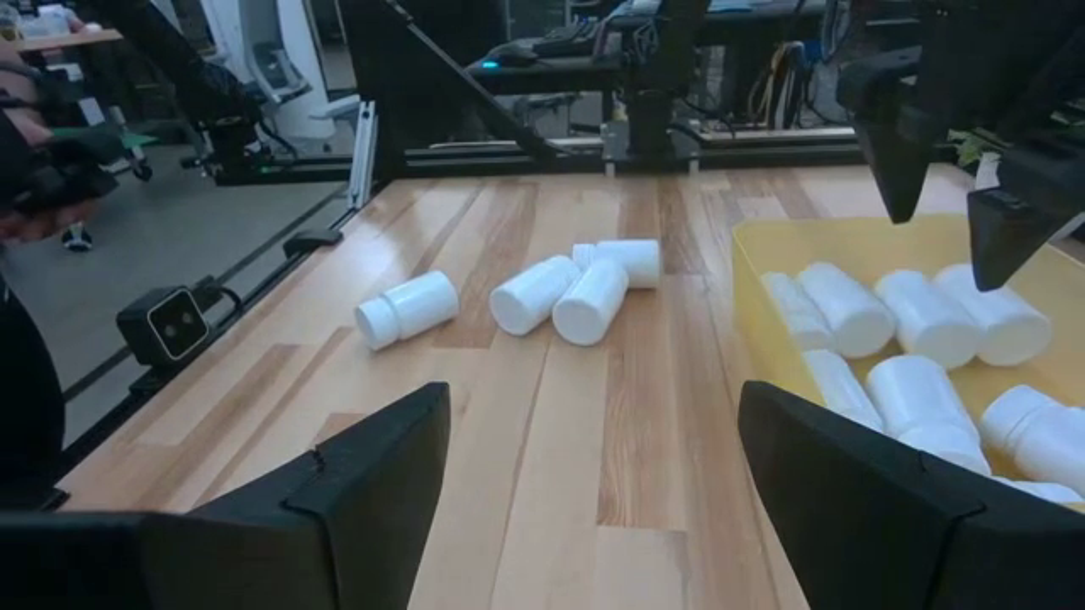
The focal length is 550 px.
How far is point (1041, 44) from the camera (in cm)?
24.4
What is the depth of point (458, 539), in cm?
26.9
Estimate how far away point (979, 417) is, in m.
0.309
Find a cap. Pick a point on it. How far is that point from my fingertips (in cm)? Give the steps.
Where the fingertips would meet: pixel (598, 401), depth ≈ 10.9 cm
Cap: pixel (378, 322), depth ≈ 39.5 cm
Ahead = object depth − fingertip depth = 39.5 − 10.9 = 28.6 cm
Right of the fingertips ≈ -13.0 cm
Down from the fingertips ≈ -0.8 cm
Total distance = √(ahead² + right² + down²) = √(28.6² + (-13.0)² + (-0.8)²) = 31.4 cm
